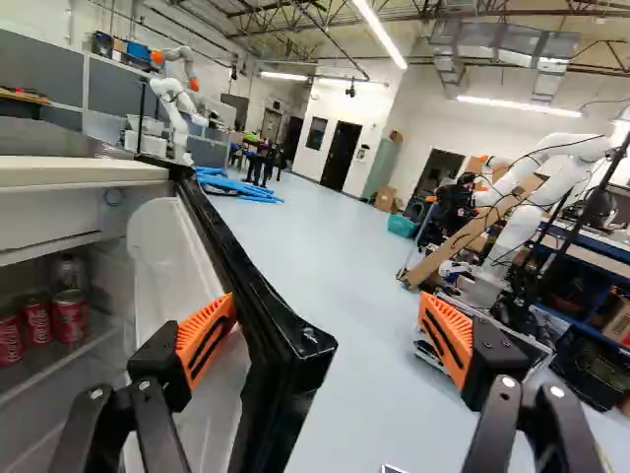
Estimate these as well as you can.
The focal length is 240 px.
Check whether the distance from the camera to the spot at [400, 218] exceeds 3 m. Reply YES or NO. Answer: YES
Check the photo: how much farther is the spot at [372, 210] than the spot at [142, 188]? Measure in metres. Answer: around 5.66 m
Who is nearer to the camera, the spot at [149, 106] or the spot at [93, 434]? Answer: the spot at [93, 434]
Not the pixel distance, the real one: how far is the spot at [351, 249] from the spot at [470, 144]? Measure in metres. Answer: around 4.94 m
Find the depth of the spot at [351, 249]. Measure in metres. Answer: around 2.90 m
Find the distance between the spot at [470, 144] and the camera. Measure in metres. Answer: around 5.69 m
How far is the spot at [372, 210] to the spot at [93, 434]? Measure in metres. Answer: around 6.26 m
